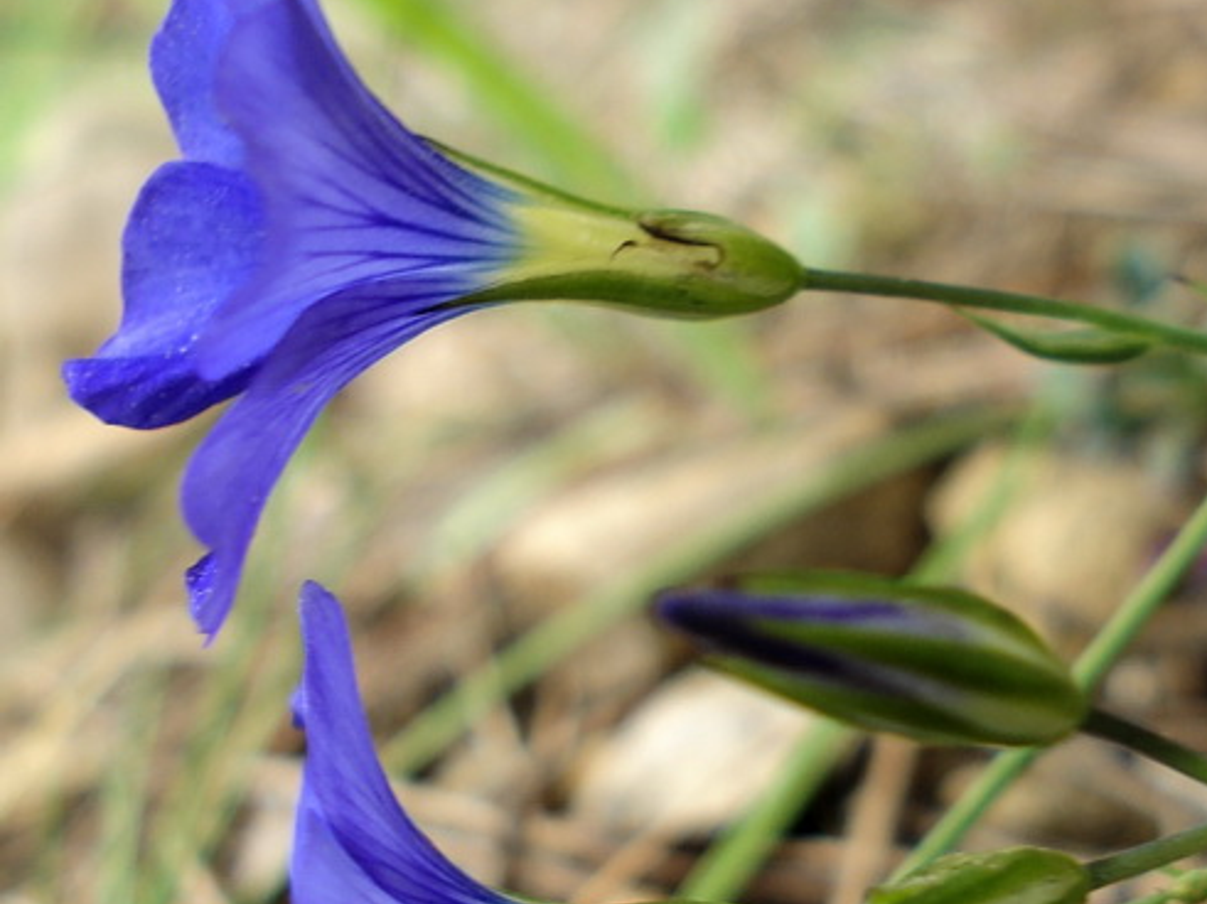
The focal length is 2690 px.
Need the closer of the pale rock at (689, 757) and the flower bud at (883, 657) to the camera.
Answer: the flower bud
Figure out the length of the pale green calyx at (642, 261).
Answer: 0.013 meters
Set the gripper width for the pale rock at (689, 757): how wide is it?
Answer: 0.011 meters
I'd like the real length of the flower bud at (883, 657), please.
Answer: 0.018 meters
